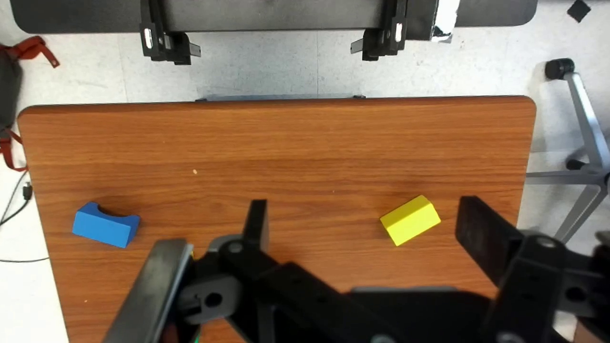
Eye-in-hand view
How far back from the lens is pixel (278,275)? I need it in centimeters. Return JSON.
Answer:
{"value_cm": 9.2}
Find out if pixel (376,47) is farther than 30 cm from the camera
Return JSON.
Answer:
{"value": true}
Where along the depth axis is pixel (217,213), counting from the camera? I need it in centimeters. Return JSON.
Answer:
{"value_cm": 42.6}
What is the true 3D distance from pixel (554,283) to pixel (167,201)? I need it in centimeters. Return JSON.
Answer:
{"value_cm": 40.1}
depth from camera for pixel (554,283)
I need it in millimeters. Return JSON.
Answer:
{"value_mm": 88}
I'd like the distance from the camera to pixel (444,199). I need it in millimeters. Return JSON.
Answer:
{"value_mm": 439}
